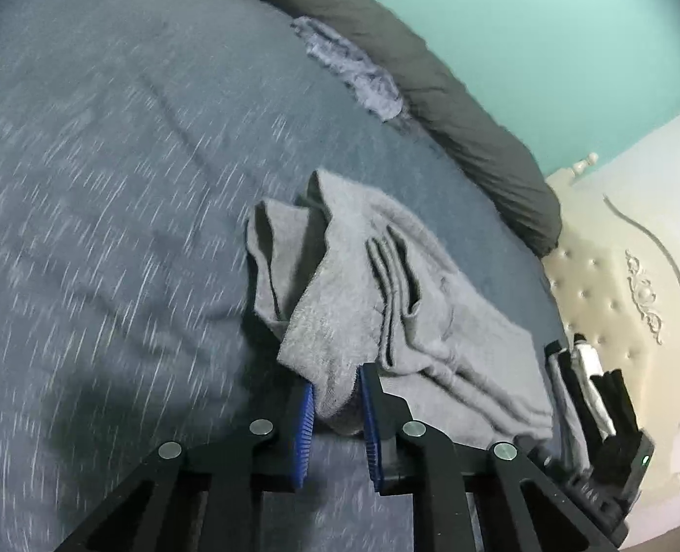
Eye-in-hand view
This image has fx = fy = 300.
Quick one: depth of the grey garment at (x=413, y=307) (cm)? 19.1
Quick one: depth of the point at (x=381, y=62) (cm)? 60.4
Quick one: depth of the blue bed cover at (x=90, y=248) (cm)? 10.8
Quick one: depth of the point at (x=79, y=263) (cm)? 10.2
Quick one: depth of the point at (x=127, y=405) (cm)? 9.8
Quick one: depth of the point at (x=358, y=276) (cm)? 16.6
